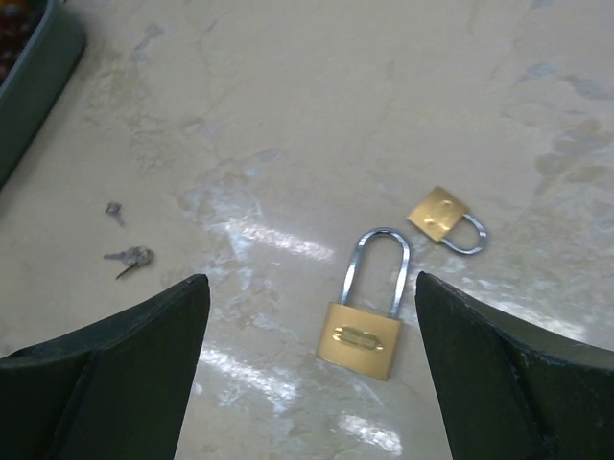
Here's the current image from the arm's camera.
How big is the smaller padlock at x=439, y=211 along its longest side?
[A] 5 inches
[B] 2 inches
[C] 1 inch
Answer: [B] 2 inches
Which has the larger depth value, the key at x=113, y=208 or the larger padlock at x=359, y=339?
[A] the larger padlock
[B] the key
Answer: [B] the key
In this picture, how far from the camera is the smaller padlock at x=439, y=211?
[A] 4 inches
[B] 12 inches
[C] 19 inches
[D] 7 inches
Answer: [B] 12 inches
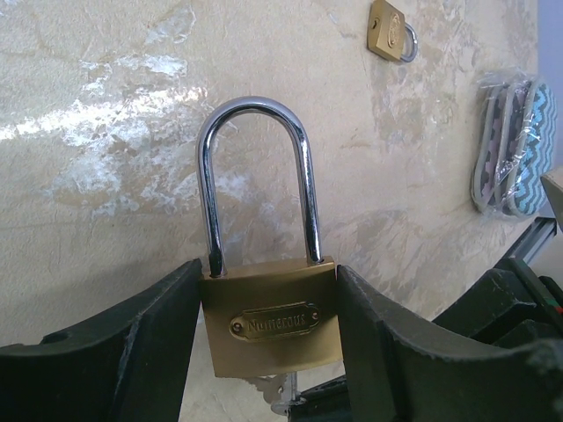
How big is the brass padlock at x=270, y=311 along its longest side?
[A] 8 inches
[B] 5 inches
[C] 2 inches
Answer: [B] 5 inches
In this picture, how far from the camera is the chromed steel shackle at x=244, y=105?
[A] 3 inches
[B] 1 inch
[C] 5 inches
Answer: [C] 5 inches
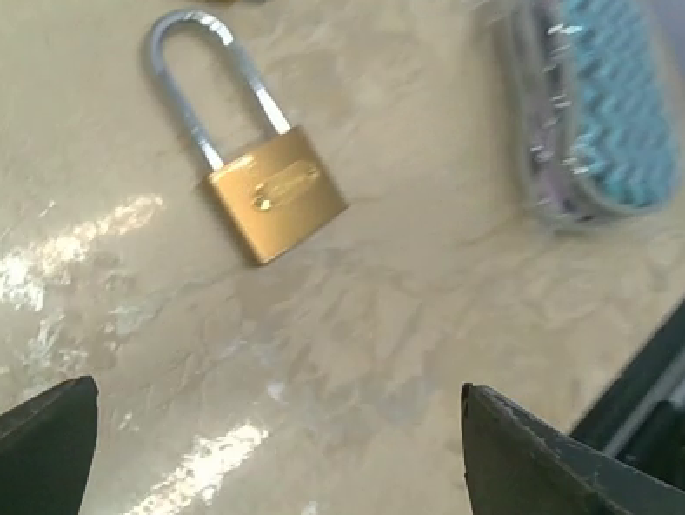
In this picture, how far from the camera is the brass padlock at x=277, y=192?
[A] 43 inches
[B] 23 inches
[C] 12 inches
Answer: [C] 12 inches
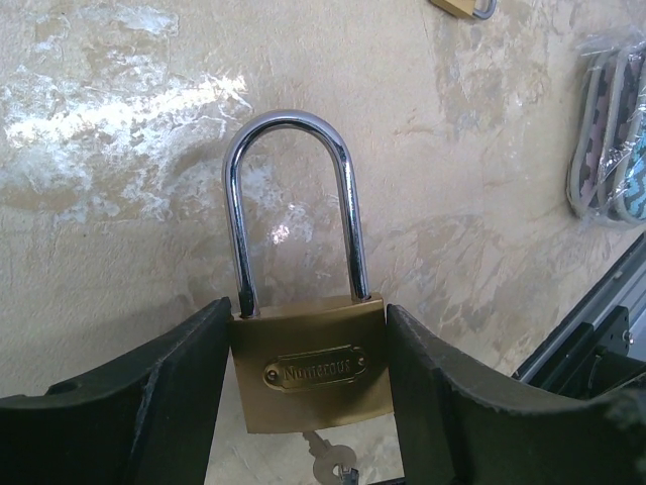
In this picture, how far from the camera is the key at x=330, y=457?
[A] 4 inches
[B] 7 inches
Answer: [B] 7 inches
